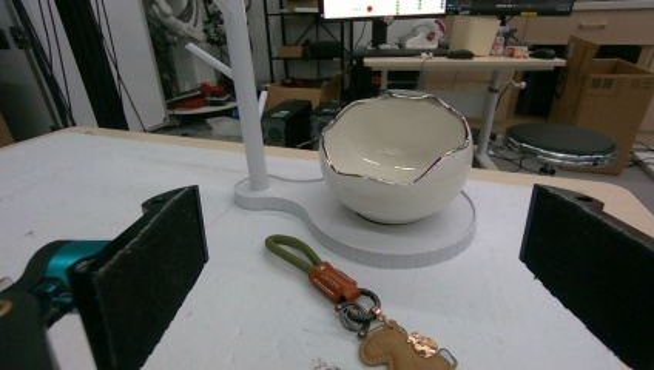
Find which of the green-looped keychain seen at <350, 296> and the eggshell bowl seen at <397, 158> lies farther from the camera. -> The eggshell bowl is deeper.
Give me the width of the eggshell bowl seen at <397, 158>, please. Measure in mm. -> About 128 millimeters across.
